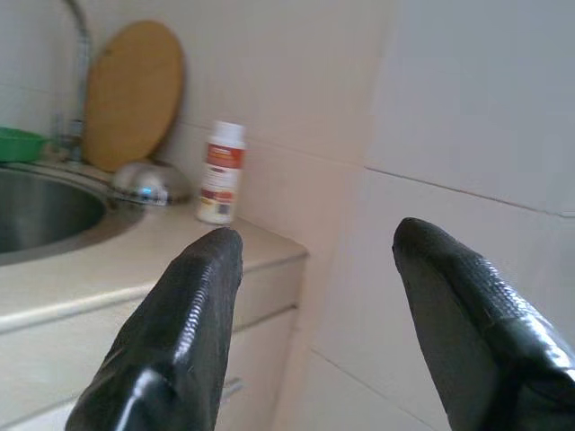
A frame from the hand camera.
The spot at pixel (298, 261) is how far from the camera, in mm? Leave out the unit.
455
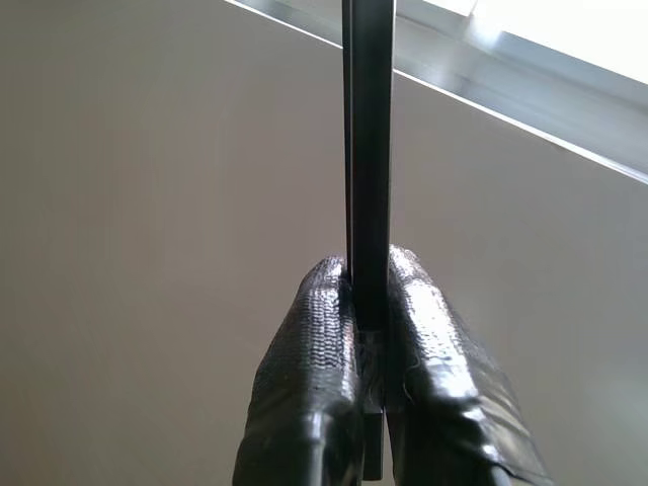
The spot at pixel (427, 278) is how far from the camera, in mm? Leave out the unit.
82
